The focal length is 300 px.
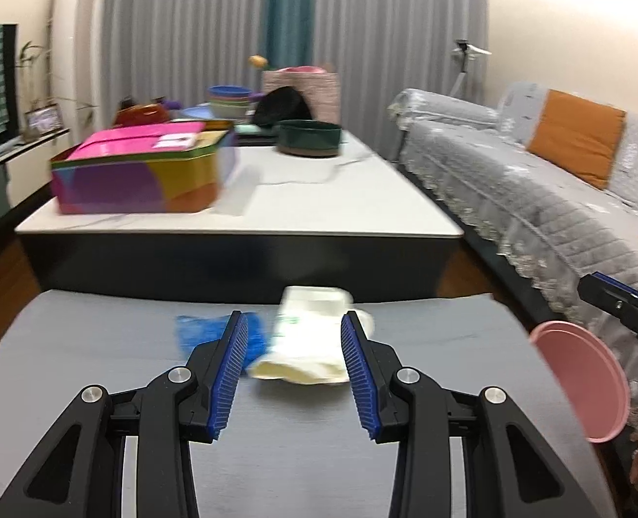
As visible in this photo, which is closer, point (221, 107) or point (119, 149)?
point (119, 149)

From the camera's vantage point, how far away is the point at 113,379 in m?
0.228

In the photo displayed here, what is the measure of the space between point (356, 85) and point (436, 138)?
3.030 ft

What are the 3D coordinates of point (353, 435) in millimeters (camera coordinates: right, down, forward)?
(32, 151, 225)

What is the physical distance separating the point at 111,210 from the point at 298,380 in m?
0.290

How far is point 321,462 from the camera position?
20.2 centimetres

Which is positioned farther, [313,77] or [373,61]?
[373,61]

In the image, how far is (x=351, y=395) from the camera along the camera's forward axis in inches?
10.24

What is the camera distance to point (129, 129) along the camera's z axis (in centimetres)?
35.6

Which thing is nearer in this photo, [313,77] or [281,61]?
[313,77]

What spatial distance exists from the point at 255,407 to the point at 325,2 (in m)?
2.219

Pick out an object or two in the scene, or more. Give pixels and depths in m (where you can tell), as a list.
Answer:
- grey counter (51, 381)
- blue wad (193, 333): 0.266 m
- sofa (539, 179): 0.699 m
- white-topped low table (319, 204): 0.369 m
- white bag (310, 340): 0.291 m

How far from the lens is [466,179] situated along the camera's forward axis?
103.8 cm

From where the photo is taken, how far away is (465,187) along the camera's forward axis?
3.445 ft

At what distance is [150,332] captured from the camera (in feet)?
0.939

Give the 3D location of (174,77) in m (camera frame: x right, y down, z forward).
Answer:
(-0.968, -1.231, 1.597)

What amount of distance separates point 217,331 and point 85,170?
9.76 inches

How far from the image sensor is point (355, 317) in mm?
115
